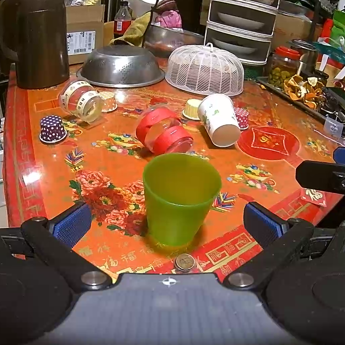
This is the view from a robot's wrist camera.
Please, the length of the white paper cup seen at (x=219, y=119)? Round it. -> 10 cm
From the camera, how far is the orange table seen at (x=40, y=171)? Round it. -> 32 cm
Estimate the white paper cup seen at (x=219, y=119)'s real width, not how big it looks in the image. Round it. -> 6 cm
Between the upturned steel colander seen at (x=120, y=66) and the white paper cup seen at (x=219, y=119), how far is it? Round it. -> 32 cm
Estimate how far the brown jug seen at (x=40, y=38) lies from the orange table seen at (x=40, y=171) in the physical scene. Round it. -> 37 cm
